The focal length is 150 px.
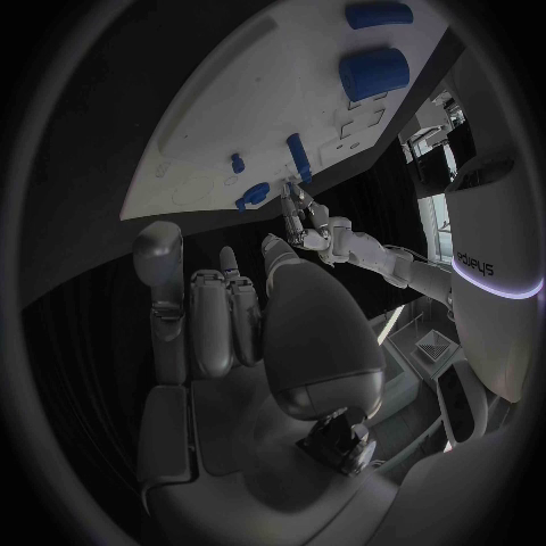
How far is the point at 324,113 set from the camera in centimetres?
14.3

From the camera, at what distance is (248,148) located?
14.1cm

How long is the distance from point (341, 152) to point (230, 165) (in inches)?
10.33

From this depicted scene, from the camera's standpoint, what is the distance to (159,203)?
0.528 ft

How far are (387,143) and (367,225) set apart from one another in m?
1.09

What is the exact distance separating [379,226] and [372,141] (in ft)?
4.10

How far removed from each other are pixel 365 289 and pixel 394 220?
62.3 centimetres

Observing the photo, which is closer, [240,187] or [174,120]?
[174,120]

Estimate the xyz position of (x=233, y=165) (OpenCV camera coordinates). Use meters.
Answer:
(-0.037, -0.089, 0.142)

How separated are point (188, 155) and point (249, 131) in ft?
0.19

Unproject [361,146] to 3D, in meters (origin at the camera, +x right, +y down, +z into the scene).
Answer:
(0.217, -0.239, 0.276)

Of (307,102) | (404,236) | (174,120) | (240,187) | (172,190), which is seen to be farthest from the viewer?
(404,236)

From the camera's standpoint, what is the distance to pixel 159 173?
0.12 meters

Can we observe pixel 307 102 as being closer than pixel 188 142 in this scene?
No

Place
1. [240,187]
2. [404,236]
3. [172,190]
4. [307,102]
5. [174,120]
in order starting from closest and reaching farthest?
[174,120]
[307,102]
[172,190]
[240,187]
[404,236]

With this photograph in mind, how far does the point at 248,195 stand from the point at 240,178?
0.215ft

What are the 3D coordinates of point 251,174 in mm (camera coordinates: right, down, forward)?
(-27, -126, 226)

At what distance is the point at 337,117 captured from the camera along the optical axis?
0.15 meters

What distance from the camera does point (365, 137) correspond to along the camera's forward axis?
0.23 metres

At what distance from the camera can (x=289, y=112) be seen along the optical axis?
112mm

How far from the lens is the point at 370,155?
15.25 inches

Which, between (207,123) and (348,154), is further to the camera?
(348,154)

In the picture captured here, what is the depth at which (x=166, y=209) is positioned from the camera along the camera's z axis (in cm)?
18.6
